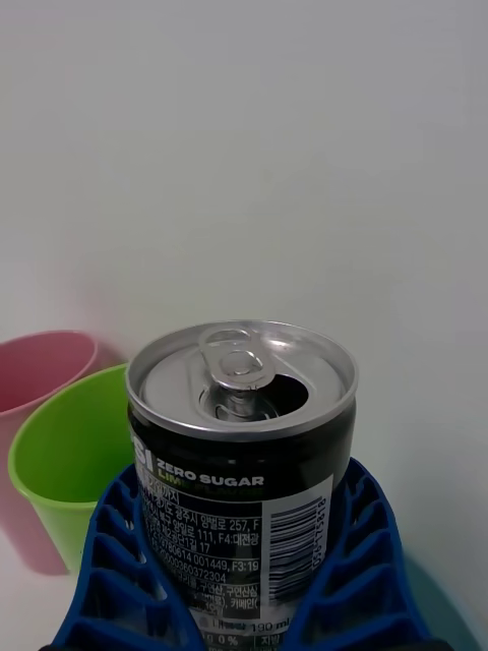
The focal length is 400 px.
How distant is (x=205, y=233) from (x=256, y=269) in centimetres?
4.8

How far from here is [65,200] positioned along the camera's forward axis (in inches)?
15.18

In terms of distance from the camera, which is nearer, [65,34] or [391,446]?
[391,446]

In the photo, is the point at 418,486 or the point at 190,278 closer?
the point at 418,486

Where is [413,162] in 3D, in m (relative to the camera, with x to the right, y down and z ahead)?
(0.079, -0.075, 0.179)

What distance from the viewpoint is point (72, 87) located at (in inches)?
12.09

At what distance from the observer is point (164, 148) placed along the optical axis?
0.900ft

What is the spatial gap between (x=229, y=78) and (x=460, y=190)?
0.450ft

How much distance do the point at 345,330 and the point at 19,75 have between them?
0.353 metres

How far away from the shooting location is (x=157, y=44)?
240mm

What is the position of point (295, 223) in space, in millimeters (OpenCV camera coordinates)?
(32, -62, 234)

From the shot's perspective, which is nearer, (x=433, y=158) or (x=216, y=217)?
(x=433, y=158)

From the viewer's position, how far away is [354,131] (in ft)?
0.623

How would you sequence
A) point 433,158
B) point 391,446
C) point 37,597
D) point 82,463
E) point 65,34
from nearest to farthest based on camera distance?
point 433,158 → point 391,446 → point 65,34 → point 82,463 → point 37,597

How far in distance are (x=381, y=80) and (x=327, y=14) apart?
3.9 centimetres

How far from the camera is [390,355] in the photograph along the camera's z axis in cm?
23.0

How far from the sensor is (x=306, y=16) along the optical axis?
18.2 centimetres

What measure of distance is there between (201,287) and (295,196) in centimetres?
11.4

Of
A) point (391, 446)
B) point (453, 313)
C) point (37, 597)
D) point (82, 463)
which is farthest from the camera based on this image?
point (37, 597)

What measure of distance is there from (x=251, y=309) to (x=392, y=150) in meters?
0.141

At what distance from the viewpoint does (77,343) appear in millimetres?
460

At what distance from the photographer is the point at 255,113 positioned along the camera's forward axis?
0.718ft

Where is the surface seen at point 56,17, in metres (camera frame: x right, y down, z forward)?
(-0.133, -0.225, 0.286)
